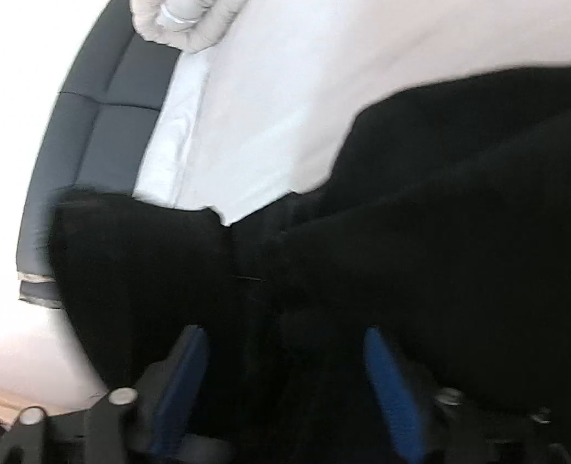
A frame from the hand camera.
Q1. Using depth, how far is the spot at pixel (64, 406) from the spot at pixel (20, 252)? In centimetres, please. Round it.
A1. They're about 80 cm apart.

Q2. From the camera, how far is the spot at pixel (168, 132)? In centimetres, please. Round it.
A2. I'd estimate 114 cm.

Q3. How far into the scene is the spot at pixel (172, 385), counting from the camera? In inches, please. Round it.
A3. 3 in or so.

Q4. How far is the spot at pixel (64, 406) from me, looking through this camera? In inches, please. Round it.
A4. Maybe 49 in.

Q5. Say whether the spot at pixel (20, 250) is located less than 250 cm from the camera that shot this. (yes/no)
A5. Yes.

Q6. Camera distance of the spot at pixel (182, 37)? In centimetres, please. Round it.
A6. 104 cm.

